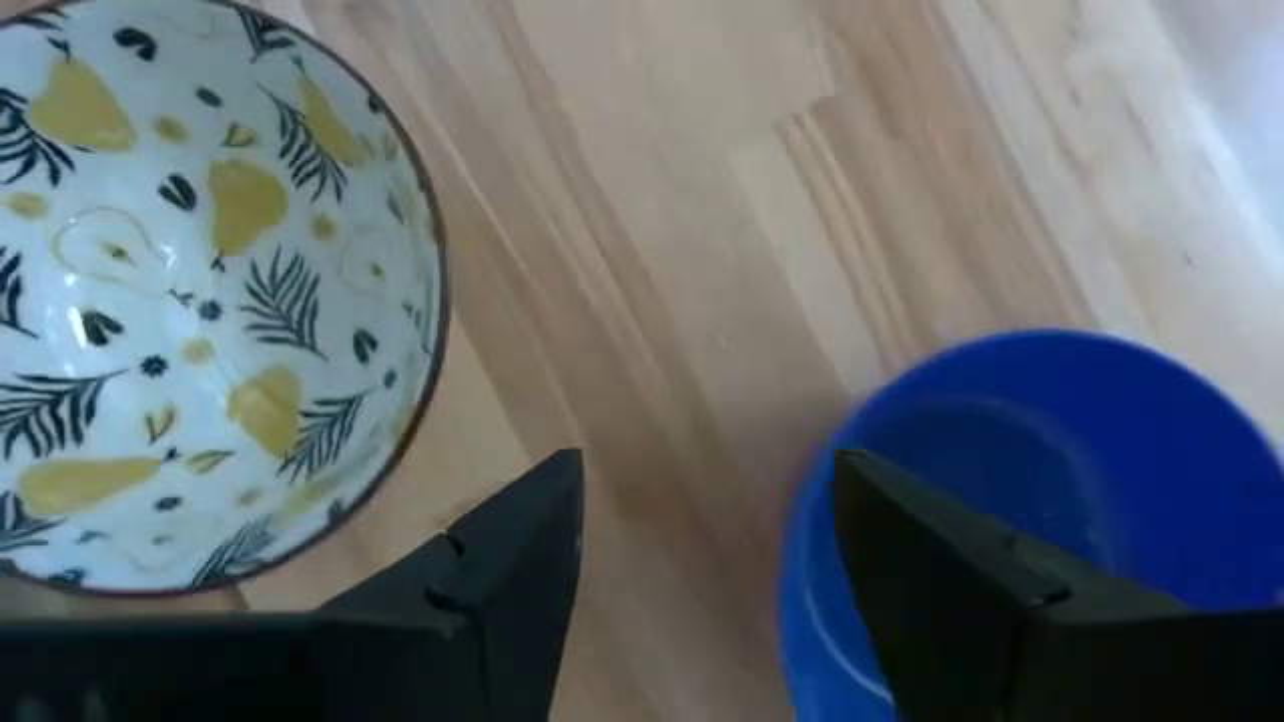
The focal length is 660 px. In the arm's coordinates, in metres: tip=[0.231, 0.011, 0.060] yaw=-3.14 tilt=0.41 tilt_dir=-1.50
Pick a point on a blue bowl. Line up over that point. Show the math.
Blue bowl: at (1084, 482)
Where the gripper would land: (701, 439)
Gap right in the picture ≈ 0.101 m
Gap up in the picture ≈ -0.010 m
Picture right, in the arm's axes = (cos(yaw), sin(yaw)) = (cos(-3.14), sin(-3.14)) = (-1.000, -0.002)
Picture up, in the arm's axes = (-sin(yaw), cos(yaw)) = (0.002, -1.000)
Move = gap right · picture right + gap up · picture up = 0.101 · (-1.000, -0.002) + (-0.010) · (0.002, -1.000) = (-0.101, 0.010) m
Target = tip + move = (0.231, 0.011) + (-0.101, 0.010) = (0.130, 0.021) m
Distance to move = √((-0.101)² + 0.010²) = 0.101 m
Lined up before moving (within 0.02 m)? 0.101 ≥ 0.02, so no
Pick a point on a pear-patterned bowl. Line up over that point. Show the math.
Pear-patterned bowl: at (191, 283)
Where the gripper would land: (701, 439)
Gap right in the picture ≈ -0.127 m
Gap up in the picture ≈ 0.039 m
Picture right, in the arm's axes = (cos(yaw), sin(yaw)) = (cos(-3.14), sin(-3.14)) = (-1.000, -0.002)
Picture up, in the arm's axes = (-sin(yaw), cos(yaw)) = (0.002, -1.000)
Move = gap right · picture right + gap up · picture up = -0.127 · (-1.000, -0.002) + 0.039 · (0.002, -1.000) = (0.127, -0.039) m
Target = tip + move = (0.231, 0.011) + (0.127, -0.039) = (0.358, -0.028) m
Distance to move = √(0.127² + (-0.039)²) = 0.133 m
Lined up before moving (within 0.02 m)? 0.133 ≥ 0.02, so no
